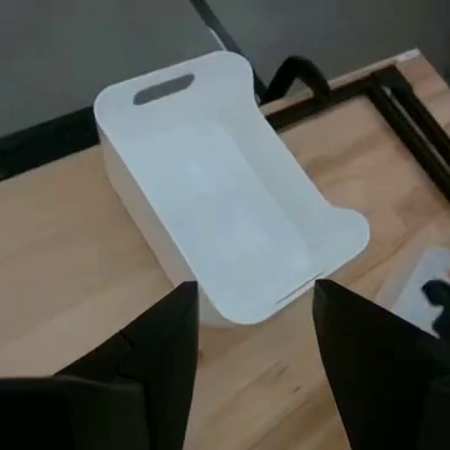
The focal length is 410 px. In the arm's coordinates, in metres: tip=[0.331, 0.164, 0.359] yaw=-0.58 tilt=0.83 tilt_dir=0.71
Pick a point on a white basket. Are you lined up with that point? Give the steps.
White basket: at (244, 230)
Spot straight below the gripper: (146, 374)
Offset right in the picture ≈ 0.077 m
Offset up in the picture ≈ 0.125 m
Picture right, in the arm's axes = (cos(yaw), sin(yaw)) = (cos(-0.58), sin(-0.58)) = (0.836, -0.548)
Picture up, in the arm's axes = (-sin(yaw), cos(yaw)) = (0.548, 0.836)
Move = offset right × picture right + offset up × picture up = 0.077 × (0.836, -0.548) + 0.125 × (0.548, 0.836) = (0.133, 0.062) m
New position = tip + move = (0.331, 0.164) + (0.133, 0.062) = (0.464, 0.226) m
Distance to move = √(0.133² + 0.062²) = 0.147 m
Lined up (within 0.02 m)? 0.147 ≥ 0.02, so no
